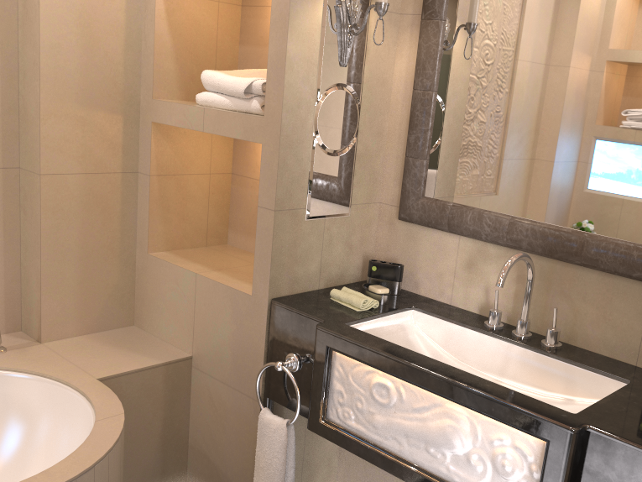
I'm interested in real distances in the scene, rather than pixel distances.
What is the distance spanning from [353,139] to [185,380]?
41.2 inches

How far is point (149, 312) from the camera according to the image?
2.86 metres

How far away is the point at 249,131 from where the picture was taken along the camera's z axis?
2348 mm

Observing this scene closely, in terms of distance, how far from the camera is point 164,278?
276cm

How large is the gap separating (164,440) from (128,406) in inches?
8.9

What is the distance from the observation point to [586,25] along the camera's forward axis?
2039 mm

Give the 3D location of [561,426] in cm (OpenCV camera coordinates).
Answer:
(53, 41, 162)

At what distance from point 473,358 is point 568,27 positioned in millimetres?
999

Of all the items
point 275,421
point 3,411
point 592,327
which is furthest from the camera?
point 3,411

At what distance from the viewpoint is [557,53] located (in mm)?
2104

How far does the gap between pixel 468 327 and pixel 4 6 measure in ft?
5.97

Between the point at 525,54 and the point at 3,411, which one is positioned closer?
the point at 525,54

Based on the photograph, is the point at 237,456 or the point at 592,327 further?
the point at 237,456

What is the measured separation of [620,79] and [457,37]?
0.56 metres

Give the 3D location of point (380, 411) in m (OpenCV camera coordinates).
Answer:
(0.16, 0.47, 2.04)

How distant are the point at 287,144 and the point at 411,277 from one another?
26.0 inches

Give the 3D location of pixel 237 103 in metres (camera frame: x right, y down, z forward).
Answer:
(-0.27, -0.44, 2.43)

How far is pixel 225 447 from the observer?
2.60 m

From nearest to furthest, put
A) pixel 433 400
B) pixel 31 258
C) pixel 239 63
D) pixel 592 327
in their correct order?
pixel 433 400 < pixel 592 327 < pixel 31 258 < pixel 239 63

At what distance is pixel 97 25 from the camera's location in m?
2.59

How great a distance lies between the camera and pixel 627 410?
172 cm

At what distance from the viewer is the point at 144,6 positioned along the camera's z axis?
2.68 meters
